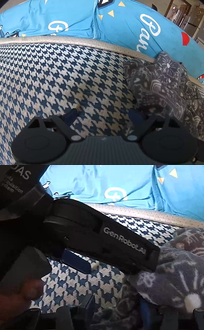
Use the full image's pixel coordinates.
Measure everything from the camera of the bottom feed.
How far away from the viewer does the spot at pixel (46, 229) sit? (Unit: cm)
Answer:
approximately 10.9 cm
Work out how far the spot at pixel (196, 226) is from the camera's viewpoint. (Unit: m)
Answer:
approximately 0.289 m
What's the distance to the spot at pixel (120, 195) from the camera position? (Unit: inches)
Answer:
approximately 17.4 in
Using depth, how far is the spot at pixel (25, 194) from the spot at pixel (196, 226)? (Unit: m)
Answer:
approximately 0.302 m
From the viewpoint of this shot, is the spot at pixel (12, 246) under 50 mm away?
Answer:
no
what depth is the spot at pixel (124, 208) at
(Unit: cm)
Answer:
approximately 42.2 cm
